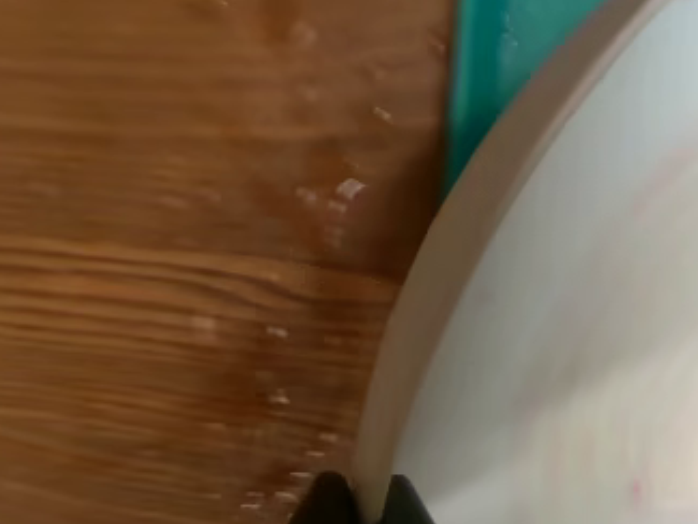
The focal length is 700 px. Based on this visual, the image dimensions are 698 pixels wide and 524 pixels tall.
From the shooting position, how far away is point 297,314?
0.243 metres

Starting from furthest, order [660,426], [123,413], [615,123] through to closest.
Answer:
1. [123,413]
2. [660,426]
3. [615,123]

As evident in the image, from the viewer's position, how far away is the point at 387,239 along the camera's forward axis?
0.236 m

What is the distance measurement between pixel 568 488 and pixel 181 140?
186mm

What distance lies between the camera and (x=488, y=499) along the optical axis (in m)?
0.103

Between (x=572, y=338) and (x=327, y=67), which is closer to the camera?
(x=572, y=338)

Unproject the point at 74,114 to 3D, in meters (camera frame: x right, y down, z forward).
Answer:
(-0.100, -0.054, 0.255)

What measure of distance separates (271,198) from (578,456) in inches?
6.26

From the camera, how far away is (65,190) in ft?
0.845

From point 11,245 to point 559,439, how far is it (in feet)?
0.743

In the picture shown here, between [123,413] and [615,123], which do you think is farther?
[123,413]

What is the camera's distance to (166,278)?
252 mm

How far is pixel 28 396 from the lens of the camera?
0.265 m

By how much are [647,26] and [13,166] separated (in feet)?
0.788

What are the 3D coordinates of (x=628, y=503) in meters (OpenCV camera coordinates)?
(0.045, 0.039, 0.112)

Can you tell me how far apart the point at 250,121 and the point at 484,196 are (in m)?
0.171

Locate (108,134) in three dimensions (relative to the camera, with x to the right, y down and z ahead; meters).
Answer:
(-0.087, -0.046, 0.253)

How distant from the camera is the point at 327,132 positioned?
0.238 metres

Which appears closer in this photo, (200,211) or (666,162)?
(666,162)

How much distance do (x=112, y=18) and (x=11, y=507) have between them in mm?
188

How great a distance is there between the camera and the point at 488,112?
0.224 metres

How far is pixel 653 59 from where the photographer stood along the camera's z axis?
0.085 m

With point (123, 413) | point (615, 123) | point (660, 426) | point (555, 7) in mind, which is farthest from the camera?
point (123, 413)
